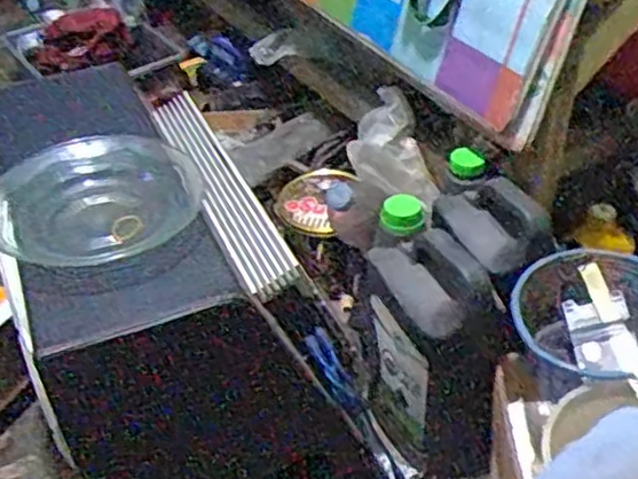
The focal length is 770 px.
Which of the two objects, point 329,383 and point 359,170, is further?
point 359,170

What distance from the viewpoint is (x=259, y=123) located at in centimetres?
157.5

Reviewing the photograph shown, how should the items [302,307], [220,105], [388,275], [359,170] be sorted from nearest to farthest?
[302,307] < [388,275] < [359,170] < [220,105]

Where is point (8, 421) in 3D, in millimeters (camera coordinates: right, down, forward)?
(-413, 242, 1030)

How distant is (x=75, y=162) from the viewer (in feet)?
2.805

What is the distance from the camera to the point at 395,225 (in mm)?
962

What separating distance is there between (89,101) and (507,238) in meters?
0.883

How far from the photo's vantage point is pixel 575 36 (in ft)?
2.894

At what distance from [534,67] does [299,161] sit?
0.561 metres

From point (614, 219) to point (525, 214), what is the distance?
0.156 metres

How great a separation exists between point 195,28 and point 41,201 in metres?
1.178

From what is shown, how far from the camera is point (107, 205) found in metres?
0.834

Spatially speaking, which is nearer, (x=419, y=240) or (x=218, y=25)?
(x=419, y=240)

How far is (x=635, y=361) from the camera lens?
83.5cm

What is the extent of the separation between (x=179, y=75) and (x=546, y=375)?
1219 mm

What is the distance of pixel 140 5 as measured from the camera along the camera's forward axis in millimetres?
1890

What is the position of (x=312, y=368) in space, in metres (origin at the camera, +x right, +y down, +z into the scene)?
(-0.008, 0.143, 0.852)

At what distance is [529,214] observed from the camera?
1.018 meters

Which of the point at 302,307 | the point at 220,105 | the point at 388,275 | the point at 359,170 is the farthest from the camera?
the point at 220,105

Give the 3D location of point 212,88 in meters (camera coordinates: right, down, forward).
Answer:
(-0.247, -0.349, 1.786)

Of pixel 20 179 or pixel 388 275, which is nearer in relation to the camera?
pixel 20 179

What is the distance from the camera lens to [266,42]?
5.126 ft
